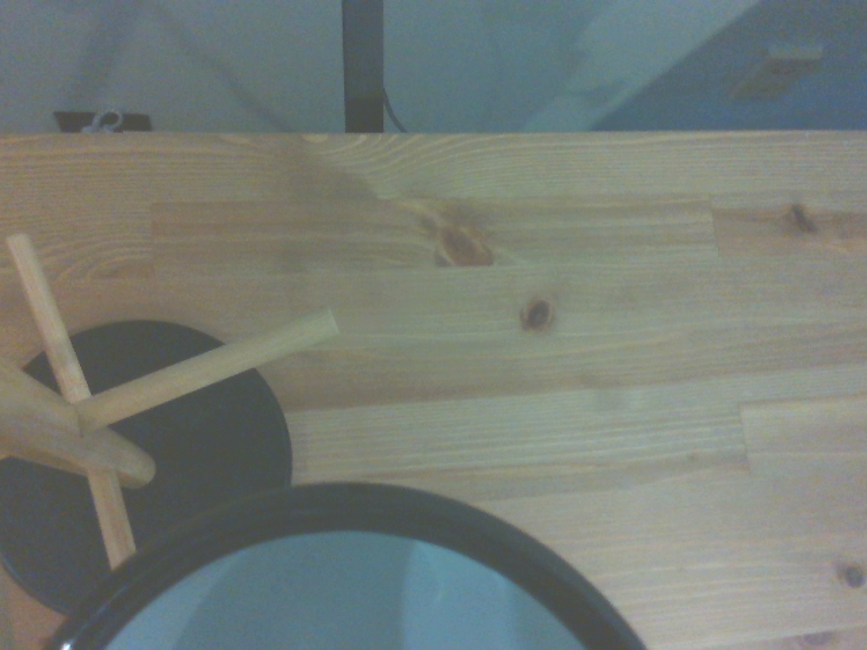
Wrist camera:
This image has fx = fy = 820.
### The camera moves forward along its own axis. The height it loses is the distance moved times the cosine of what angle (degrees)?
17°

